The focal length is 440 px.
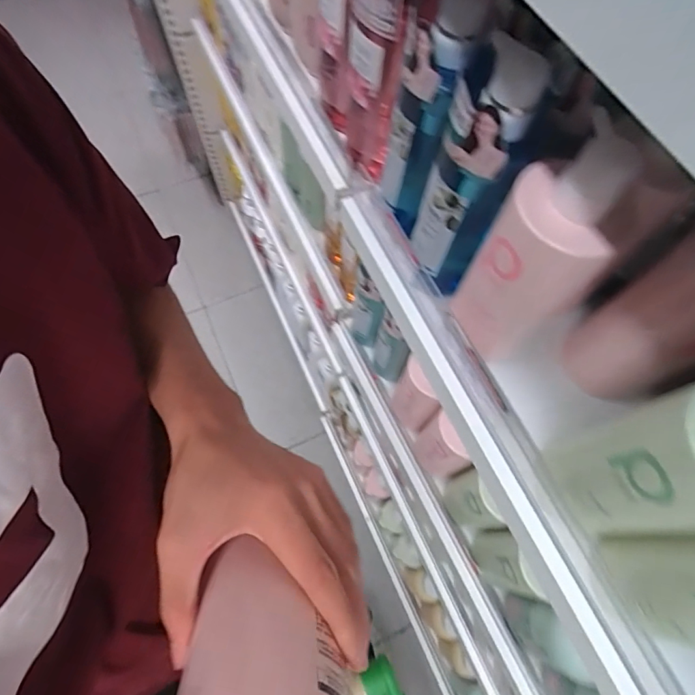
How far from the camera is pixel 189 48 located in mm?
1089

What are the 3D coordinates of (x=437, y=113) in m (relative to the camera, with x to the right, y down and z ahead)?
(0.074, -0.192, 0.361)

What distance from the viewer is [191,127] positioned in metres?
1.413

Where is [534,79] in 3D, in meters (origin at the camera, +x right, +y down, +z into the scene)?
(0.117, -0.167, 0.275)

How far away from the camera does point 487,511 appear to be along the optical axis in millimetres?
523

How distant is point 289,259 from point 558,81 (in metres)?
0.942

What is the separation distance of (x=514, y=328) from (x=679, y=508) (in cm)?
16.6

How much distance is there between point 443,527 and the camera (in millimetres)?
652

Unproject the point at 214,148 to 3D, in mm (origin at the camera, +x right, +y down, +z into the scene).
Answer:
(-417, -626, 1385)

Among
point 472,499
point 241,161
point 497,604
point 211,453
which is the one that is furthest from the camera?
point 241,161

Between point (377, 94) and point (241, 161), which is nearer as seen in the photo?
point (377, 94)

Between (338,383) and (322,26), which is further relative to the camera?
(338,383)

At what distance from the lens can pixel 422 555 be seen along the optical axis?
0.984m

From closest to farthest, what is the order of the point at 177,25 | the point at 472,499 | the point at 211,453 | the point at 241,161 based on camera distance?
the point at 211,453, the point at 472,499, the point at 177,25, the point at 241,161

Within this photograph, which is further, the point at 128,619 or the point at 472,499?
the point at 472,499

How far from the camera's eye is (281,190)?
35.22 inches

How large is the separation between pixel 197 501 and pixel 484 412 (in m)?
0.263

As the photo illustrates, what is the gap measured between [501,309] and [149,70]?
146.9 cm

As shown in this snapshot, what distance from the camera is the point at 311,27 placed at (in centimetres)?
49.8

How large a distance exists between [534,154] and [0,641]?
1.418 ft

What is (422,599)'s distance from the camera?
3.453ft

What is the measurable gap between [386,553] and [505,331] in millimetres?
967

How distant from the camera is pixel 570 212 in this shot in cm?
27.7
